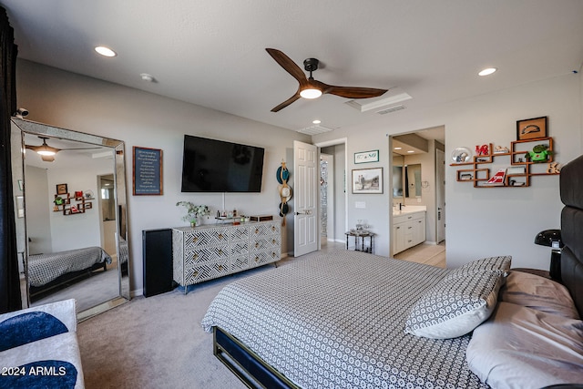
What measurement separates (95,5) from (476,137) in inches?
163

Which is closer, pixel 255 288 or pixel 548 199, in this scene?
pixel 255 288

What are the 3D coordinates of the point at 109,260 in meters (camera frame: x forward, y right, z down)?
(2.81, -2.15, 0.78)

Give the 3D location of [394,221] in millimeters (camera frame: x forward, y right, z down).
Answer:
(4484, 1954, 516)

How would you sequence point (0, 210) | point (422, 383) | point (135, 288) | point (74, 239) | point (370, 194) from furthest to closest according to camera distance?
point (370, 194) → point (135, 288) → point (74, 239) → point (0, 210) → point (422, 383)

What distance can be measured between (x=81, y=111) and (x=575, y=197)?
423 centimetres

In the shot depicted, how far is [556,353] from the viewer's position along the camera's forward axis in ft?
2.72

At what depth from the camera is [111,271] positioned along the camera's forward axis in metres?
2.81

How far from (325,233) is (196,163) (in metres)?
4.22

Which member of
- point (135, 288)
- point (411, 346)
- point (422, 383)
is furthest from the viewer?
point (135, 288)

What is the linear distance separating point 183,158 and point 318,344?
9.64 ft

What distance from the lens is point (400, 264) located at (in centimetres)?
233

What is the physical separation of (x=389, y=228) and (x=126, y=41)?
4.18 meters

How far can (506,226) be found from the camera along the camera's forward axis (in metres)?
2.95

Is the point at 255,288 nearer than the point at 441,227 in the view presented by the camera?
Yes

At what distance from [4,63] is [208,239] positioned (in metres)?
2.32

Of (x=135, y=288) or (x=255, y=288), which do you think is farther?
(x=135, y=288)

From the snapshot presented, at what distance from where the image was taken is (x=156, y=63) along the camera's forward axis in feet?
7.74

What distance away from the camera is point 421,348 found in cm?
108

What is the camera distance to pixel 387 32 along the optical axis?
192cm

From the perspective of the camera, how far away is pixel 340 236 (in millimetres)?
6125

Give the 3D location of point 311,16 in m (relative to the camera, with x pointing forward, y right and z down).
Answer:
(1.75, 0.14, -1.31)

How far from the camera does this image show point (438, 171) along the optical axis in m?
5.73
